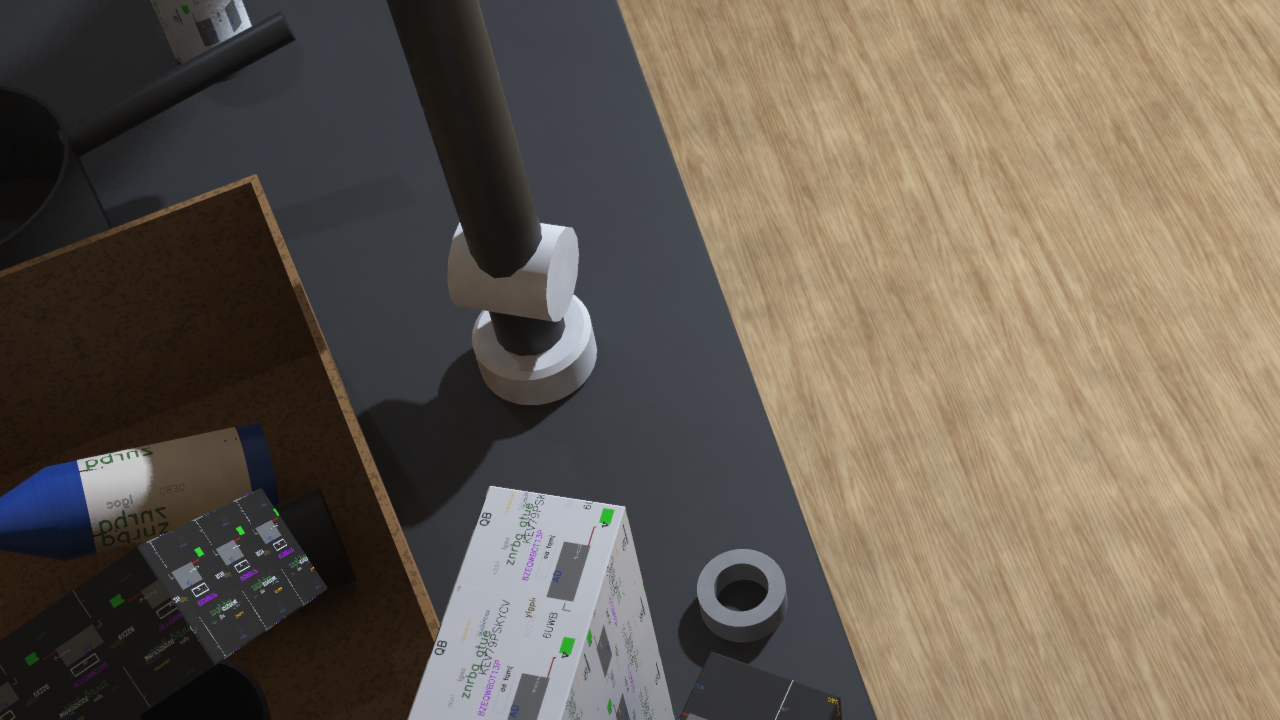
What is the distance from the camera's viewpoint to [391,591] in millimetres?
1147

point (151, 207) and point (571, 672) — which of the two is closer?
point (571, 672)

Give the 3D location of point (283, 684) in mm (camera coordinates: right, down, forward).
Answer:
(-210, 191, 1118)

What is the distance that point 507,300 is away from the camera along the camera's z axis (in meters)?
1.146

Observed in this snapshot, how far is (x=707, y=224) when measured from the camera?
2119 mm

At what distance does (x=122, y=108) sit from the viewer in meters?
1.287

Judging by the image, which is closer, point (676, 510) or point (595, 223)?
point (676, 510)

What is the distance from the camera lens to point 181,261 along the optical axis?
45.63 inches

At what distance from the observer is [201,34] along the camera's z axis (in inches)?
55.10

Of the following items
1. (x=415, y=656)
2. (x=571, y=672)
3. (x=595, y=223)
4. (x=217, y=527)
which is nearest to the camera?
(x=571, y=672)

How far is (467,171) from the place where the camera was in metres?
1.059

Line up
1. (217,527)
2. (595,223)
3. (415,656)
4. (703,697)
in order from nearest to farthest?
1. (703,697)
2. (217,527)
3. (415,656)
4. (595,223)

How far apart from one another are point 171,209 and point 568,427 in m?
0.280

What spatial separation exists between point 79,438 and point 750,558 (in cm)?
45.3

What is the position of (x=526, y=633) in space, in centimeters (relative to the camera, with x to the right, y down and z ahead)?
(-4.7, 11.4, 78.8)

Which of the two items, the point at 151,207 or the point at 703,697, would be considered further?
the point at 151,207

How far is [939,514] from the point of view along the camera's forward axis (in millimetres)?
1859

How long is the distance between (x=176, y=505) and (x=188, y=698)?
12.2cm

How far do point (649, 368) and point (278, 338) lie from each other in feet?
0.801

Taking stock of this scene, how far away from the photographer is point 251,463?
44.49 inches

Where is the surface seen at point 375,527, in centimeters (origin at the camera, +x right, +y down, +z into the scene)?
(-16.4, 10.4, 117.6)

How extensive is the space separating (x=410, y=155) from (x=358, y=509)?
30.3cm

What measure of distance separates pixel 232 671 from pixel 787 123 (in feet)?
4.288
